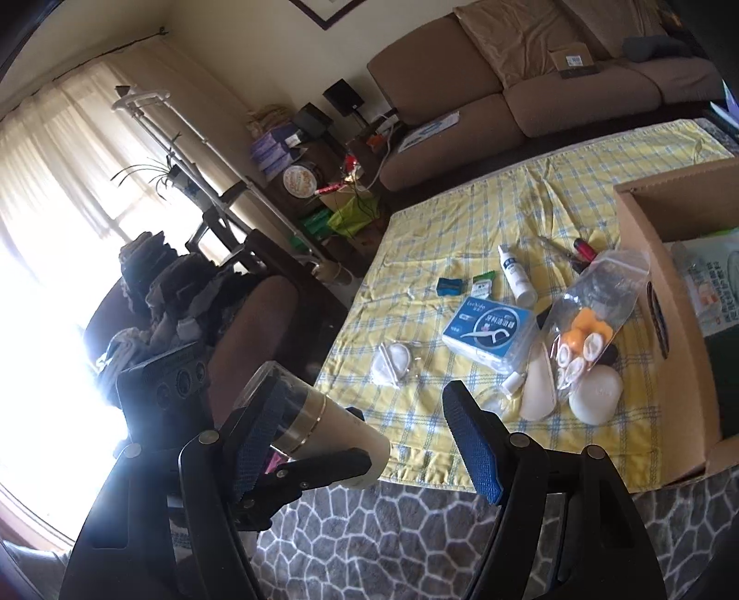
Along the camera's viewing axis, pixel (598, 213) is 25.5 centimeters out.
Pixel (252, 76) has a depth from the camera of 145.5 centimeters.
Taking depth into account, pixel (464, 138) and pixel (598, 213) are 75.3 centimeters apart.
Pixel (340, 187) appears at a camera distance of 131.5 centimeters.
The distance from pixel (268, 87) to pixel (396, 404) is 219.1 centimeters.
